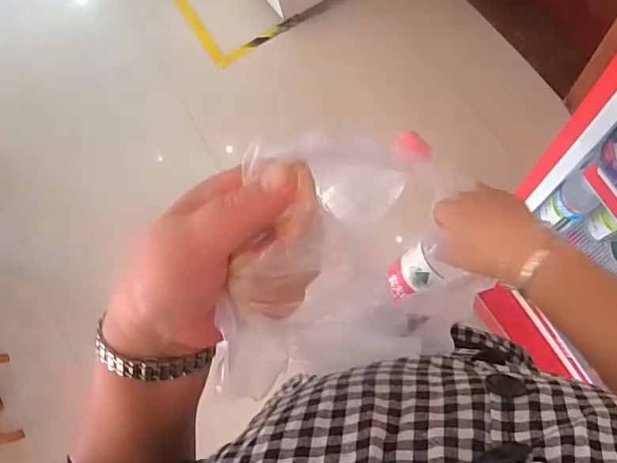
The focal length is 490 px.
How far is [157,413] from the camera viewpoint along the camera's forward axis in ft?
0.85

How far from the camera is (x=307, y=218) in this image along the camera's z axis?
0.743 ft

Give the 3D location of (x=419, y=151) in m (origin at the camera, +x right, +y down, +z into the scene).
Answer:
(0.095, -0.069, 0.409)

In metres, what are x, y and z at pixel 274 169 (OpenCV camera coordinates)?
(-0.015, -0.026, 0.204)

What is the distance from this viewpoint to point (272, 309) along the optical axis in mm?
241

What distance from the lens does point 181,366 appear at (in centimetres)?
25.0

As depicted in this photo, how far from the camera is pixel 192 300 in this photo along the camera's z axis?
0.22m

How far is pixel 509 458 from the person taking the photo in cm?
17.9

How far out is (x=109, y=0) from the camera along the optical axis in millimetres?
1979

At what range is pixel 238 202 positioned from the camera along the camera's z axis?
201 millimetres

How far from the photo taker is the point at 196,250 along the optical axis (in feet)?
0.66
